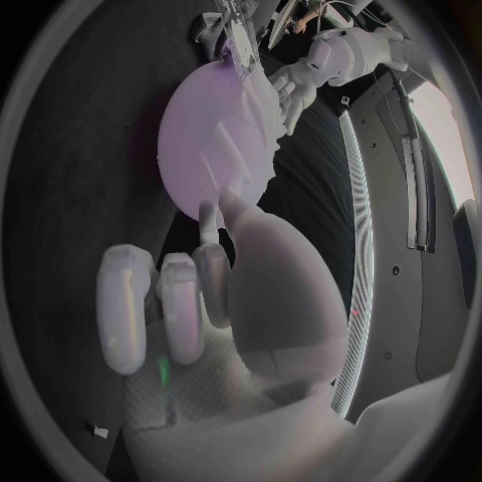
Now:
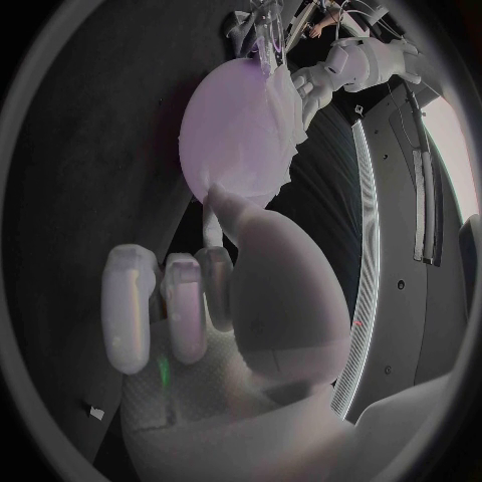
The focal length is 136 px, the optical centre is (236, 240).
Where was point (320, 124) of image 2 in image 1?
[308, 118]
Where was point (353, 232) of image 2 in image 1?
[346, 223]
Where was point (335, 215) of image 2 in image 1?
[326, 208]
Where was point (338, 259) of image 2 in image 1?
[332, 252]
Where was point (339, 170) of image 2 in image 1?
[328, 162]
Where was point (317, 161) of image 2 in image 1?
[306, 155]
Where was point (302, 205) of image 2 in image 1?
[292, 201]
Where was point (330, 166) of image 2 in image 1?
[319, 159]
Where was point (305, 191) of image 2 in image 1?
[295, 187]
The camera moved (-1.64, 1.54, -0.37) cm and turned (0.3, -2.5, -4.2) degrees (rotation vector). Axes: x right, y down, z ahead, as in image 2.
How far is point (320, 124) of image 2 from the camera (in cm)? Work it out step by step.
Same point in image 1: (308, 118)
Lens distortion: too large to triangulate
Depth by eye ~ 101.0 cm
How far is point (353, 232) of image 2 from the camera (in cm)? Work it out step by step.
Same point in image 1: (346, 223)
Lens distortion: too large to triangulate
Depth by eye ~ 99.8 cm
